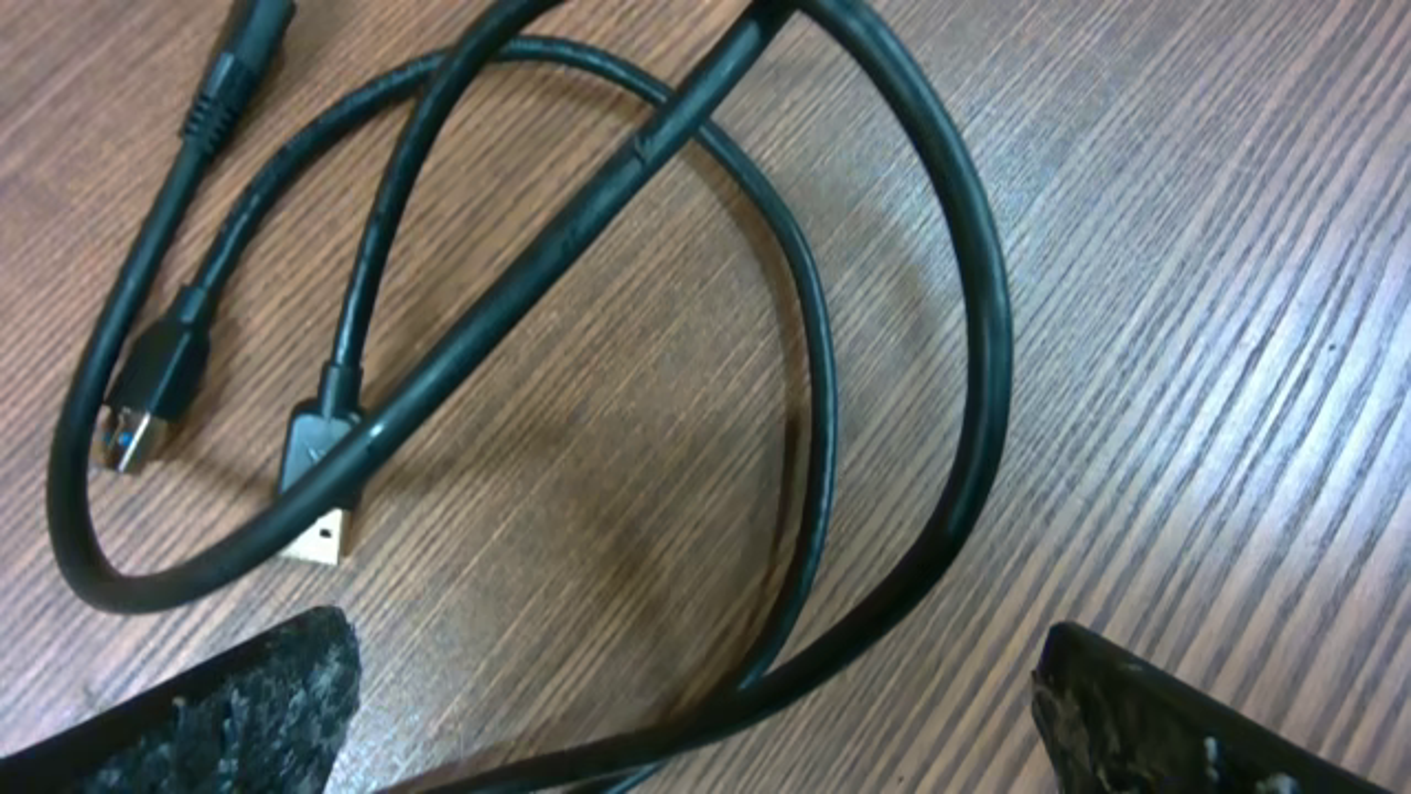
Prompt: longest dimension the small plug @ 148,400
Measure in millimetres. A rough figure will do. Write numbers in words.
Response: thirty-nine millimetres

